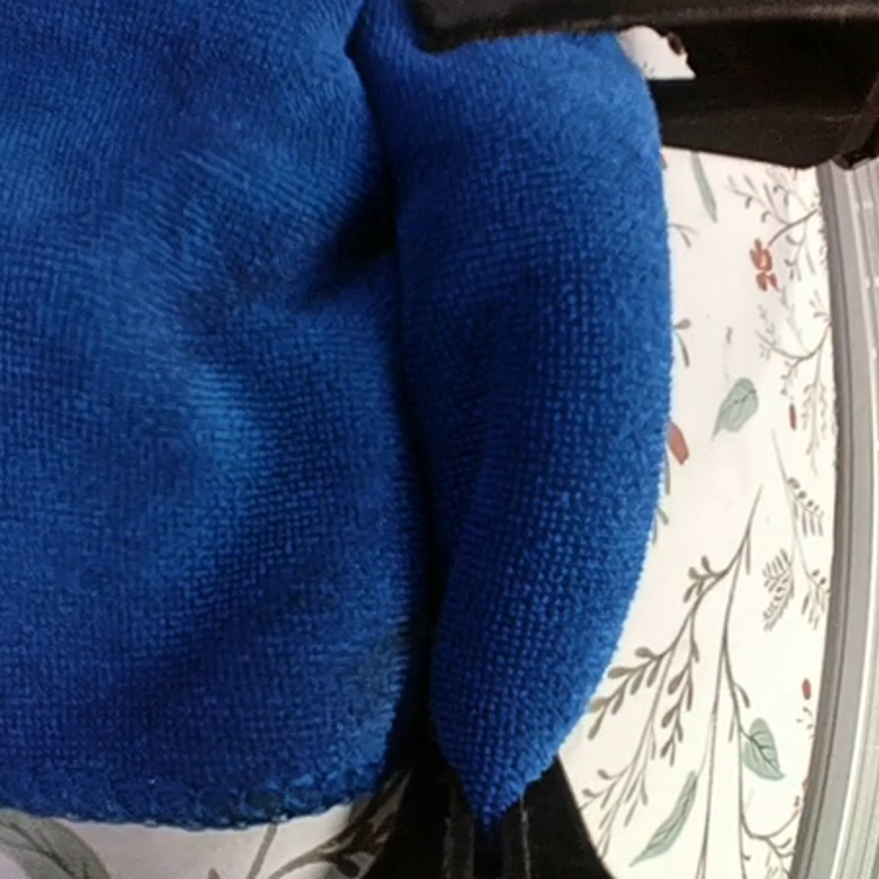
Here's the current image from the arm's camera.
Input: Where does the layered blue cloth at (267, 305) lie vertically with respect to the gripper's line of approach, according to the wrist camera (millimeters)?
Output: up 63mm
Input: In which lateral direction, left or right, does the layered blue cloth sit relative to the gripper?
Output: left
Input: Approach-axis distance from fingertips to the layered blue cloth, please. (Unit: millimeters)
Output: roughly 17mm
